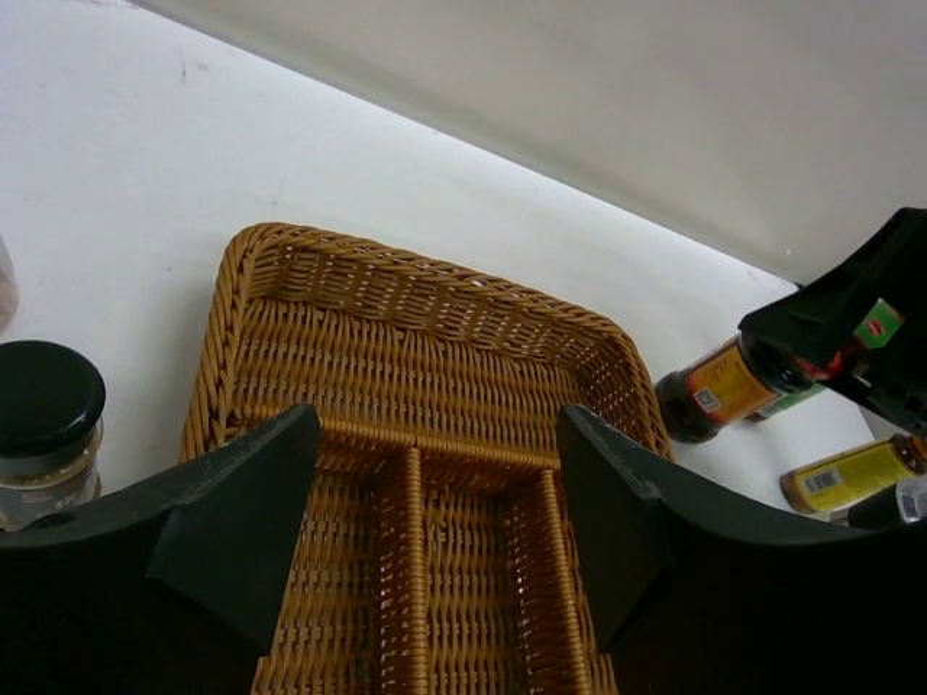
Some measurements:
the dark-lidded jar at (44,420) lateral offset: Left 0.123 m.
